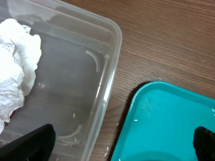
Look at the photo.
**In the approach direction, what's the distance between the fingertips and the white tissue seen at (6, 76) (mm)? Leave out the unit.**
91

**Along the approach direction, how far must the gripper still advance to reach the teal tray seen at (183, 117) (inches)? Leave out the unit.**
5.4

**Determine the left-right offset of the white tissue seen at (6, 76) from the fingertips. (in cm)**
14.7 left

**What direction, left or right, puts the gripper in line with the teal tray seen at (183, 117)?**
right

